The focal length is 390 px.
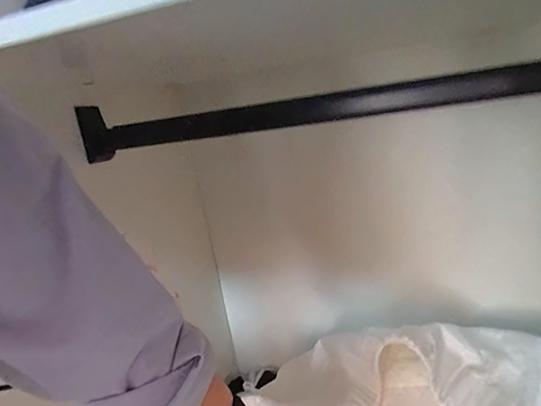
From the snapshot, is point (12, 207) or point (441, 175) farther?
point (441, 175)

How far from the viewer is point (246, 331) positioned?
978 millimetres

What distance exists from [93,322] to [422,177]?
533mm

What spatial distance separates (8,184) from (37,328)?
3.73 inches

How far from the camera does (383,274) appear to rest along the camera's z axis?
2.763 feet

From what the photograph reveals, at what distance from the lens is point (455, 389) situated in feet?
1.73

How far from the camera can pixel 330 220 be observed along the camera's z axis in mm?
865

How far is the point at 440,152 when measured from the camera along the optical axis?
55.4cm

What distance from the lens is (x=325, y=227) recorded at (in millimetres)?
878

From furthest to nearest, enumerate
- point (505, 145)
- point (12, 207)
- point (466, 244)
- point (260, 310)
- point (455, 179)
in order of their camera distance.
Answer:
point (260, 310) > point (466, 244) > point (455, 179) > point (505, 145) > point (12, 207)

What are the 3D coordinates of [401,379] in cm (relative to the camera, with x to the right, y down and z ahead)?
(19.3, 26.0, 56.2)

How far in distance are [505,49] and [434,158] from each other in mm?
292

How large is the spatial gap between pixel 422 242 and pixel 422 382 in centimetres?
27.9

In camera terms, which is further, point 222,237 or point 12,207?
point 222,237

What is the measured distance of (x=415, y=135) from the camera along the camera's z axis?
1.848ft

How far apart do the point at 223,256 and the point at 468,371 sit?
0.62 meters

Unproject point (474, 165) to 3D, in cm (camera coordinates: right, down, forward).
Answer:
(29.1, -5.3, 53.6)

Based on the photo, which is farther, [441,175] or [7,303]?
[441,175]

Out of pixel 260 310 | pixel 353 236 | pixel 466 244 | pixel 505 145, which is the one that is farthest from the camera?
pixel 260 310

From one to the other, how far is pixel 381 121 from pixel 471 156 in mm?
149

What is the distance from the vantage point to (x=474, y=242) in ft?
2.21

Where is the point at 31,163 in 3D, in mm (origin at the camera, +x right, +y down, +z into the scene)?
(-135, -23, 240)

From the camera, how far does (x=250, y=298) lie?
0.98 meters
